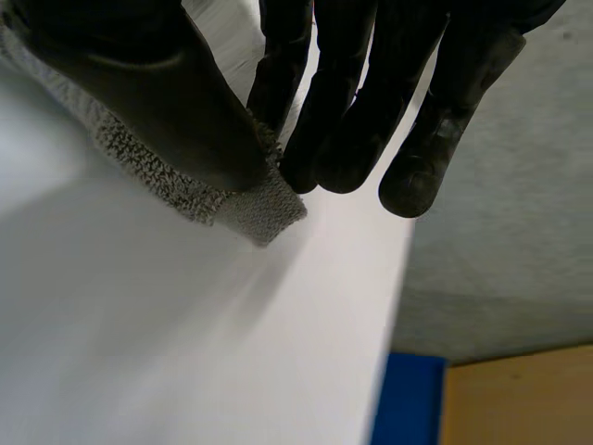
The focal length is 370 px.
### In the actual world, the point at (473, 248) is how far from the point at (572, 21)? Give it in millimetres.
roughly 410 millimetres

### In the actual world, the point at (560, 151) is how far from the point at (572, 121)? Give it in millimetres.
roughly 48 millimetres

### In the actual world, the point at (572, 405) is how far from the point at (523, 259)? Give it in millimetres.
roughly 379 millimetres

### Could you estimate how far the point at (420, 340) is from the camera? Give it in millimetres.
roughly 1005 millimetres

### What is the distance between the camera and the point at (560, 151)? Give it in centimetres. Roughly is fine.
roughly 57 centimetres

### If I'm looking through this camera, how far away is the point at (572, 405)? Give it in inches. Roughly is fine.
roughly 31 inches

